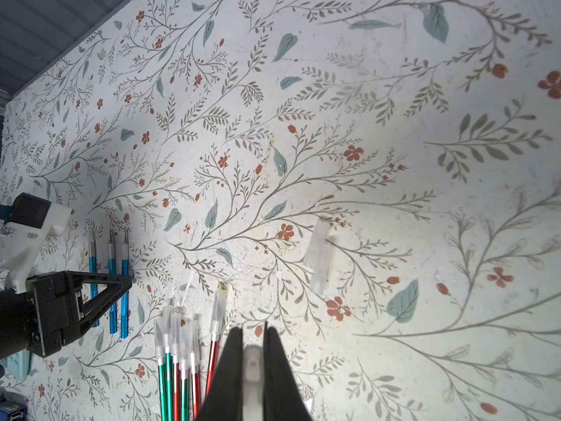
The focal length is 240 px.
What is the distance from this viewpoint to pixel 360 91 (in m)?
0.22

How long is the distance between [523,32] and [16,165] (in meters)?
0.81

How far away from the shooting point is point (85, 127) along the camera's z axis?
37.5 cm

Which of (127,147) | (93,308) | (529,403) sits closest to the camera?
(529,403)

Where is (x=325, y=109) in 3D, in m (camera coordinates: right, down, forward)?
(0.041, -0.090, 0.228)

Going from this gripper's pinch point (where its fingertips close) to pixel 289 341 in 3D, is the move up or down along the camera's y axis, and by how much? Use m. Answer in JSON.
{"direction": "down", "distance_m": 0.062}

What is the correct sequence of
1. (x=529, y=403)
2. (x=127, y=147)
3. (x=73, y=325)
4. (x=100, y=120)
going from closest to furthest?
(x=529, y=403) → (x=73, y=325) → (x=127, y=147) → (x=100, y=120)

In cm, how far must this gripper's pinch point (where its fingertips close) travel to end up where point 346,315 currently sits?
13.1

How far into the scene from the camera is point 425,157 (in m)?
0.20

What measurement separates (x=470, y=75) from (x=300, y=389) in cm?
27.2

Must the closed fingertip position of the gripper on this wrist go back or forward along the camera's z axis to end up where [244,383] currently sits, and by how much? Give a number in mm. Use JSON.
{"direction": "back", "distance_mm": 23}

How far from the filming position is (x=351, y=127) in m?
0.22

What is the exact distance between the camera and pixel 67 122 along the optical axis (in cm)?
39.8

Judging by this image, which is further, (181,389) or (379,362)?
(181,389)

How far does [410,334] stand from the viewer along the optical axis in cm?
19.0

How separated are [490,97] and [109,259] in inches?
17.09

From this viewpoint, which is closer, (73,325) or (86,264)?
(73,325)

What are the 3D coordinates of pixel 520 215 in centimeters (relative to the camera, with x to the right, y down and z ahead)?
(15.8, 0.3, 17.5)

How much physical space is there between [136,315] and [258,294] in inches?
7.14

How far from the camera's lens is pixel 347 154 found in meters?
0.22

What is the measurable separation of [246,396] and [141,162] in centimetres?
32.9

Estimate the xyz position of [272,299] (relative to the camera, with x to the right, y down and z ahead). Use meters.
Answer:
(-0.009, 0.080, 0.230)

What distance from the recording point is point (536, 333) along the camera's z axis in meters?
0.17

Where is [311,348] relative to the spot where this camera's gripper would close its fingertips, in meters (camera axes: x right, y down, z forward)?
(0.036, 0.064, 0.117)

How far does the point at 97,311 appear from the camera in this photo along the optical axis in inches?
9.72

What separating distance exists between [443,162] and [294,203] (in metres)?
0.12

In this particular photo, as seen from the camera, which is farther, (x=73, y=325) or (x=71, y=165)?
(x=71, y=165)
